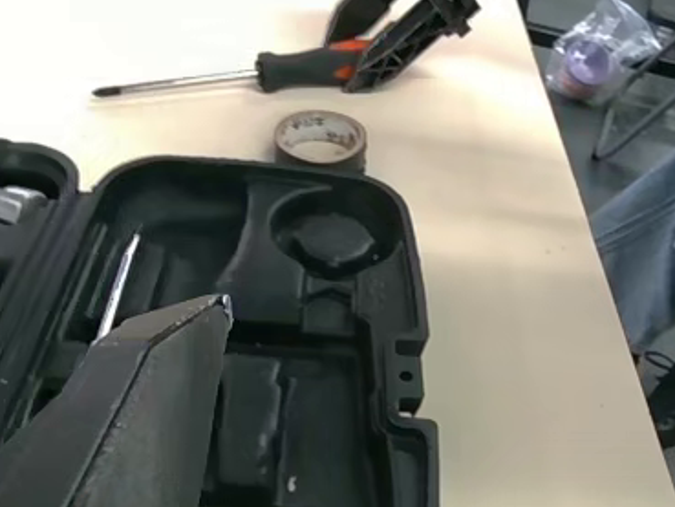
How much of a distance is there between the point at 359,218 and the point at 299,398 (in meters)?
0.10

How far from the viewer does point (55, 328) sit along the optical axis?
0.27m

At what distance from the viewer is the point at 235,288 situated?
29.0 centimetres

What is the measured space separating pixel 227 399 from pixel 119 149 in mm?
178

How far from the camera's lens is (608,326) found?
322 mm

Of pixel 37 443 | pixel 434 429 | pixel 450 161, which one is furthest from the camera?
pixel 450 161

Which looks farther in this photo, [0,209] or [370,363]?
[0,209]

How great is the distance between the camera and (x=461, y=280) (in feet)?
1.10

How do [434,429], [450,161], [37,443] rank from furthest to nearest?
[450,161], [434,429], [37,443]

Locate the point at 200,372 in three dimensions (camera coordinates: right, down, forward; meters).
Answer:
(-0.017, 0.015, 0.093)

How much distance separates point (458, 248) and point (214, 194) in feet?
0.39

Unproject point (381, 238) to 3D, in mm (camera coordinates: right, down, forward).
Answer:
(20, -6, 328)

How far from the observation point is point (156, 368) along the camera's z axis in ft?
0.26

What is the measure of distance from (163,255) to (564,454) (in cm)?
17.9

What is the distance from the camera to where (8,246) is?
11.70 inches

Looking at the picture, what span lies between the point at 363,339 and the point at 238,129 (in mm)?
170

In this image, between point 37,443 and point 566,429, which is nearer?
point 37,443

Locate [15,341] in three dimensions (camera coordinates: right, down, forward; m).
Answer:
(-0.109, 0.030, 0.258)

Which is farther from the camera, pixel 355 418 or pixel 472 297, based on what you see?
pixel 472 297

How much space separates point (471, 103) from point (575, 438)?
0.822 ft

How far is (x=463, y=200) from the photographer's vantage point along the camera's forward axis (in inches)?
15.05

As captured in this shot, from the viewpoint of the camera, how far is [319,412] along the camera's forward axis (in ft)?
0.87

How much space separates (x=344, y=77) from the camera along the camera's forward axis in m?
0.45
